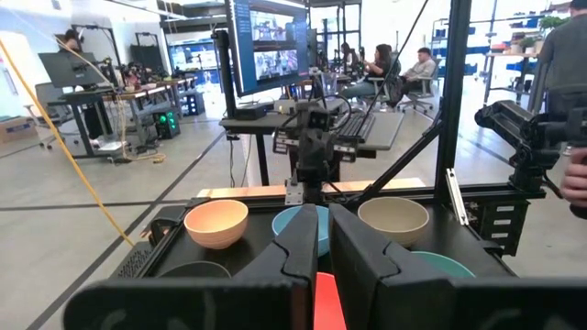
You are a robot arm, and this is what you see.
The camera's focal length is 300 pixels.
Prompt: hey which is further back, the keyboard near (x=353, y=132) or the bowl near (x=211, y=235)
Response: The keyboard

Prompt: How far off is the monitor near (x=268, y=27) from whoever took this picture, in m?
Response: 1.395 metres

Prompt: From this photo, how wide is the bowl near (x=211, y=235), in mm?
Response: 149 millimetres

